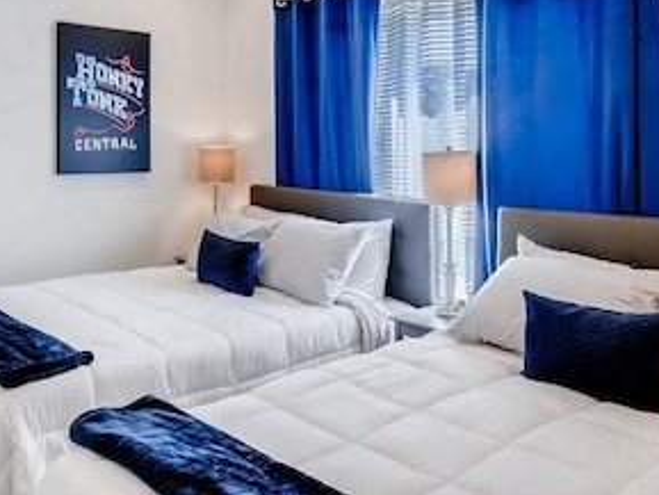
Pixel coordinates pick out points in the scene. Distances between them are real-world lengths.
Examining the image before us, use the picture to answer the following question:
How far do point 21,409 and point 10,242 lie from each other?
205 cm

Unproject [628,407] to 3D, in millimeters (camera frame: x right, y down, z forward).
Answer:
(912, 482, 2317)

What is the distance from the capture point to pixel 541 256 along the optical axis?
3078mm

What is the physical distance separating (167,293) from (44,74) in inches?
64.8

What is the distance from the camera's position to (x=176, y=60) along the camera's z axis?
4.80 m

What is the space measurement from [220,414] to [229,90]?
3384 mm

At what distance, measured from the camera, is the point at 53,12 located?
4.15 metres

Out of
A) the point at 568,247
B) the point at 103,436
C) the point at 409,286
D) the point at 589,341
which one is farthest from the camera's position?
the point at 409,286

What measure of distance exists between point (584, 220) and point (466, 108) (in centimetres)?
90

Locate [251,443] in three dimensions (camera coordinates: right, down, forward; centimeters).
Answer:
(-22, 53, 199)

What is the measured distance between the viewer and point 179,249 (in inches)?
196

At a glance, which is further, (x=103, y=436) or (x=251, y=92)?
(x=251, y=92)

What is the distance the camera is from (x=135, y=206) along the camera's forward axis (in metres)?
4.69

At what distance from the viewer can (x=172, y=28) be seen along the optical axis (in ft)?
15.6

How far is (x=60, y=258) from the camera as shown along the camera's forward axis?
4361 mm

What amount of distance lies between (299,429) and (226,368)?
919 mm

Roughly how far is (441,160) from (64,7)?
2537 millimetres

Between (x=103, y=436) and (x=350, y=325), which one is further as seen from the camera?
(x=350, y=325)

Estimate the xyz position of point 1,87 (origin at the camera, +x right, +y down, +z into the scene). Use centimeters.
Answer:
(-193, -93, 398)

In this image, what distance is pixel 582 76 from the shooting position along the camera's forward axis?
3.16 meters

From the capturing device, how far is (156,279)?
394 centimetres

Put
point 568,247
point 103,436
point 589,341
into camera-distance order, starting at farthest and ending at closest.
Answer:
point 568,247
point 589,341
point 103,436

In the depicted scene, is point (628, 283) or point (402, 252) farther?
point (402, 252)
